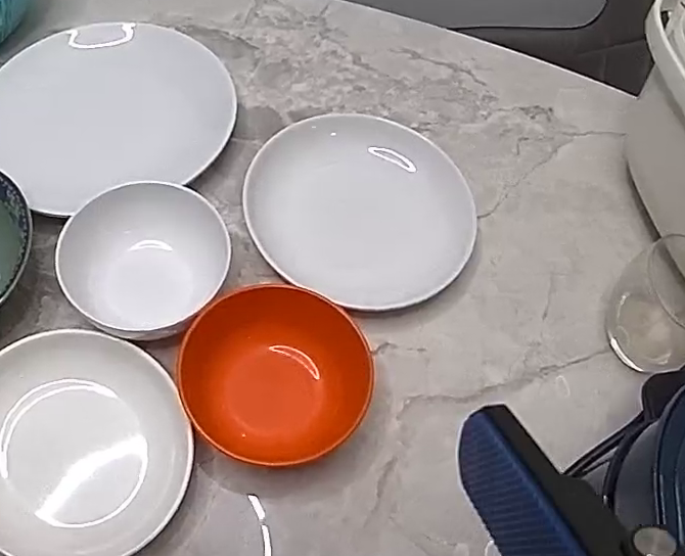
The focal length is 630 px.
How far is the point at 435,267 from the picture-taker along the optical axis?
0.456m

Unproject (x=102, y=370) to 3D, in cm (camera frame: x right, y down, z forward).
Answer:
(-14.9, 6.0, 37.0)

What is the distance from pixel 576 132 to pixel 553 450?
0.303m

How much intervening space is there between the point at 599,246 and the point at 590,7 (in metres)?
0.669

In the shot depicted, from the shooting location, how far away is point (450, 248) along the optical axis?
0.466m

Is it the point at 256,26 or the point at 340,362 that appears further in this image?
the point at 256,26

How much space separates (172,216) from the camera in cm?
40.4

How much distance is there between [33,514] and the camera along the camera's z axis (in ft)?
1.062

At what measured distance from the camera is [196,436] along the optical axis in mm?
368

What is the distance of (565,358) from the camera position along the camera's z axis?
0.436 metres

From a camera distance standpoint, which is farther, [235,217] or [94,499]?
[235,217]

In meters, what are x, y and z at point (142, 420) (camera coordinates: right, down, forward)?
(-0.121, 0.090, 0.367)

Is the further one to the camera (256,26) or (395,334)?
(256,26)

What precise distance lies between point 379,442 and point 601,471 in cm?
14.1

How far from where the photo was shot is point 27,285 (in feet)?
1.301

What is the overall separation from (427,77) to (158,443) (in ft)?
1.307

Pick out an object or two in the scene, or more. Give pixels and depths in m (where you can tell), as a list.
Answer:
- clear glass (653, 309)
- orange bowl (276, 374): 0.387 m

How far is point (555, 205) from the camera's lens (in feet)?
1.656
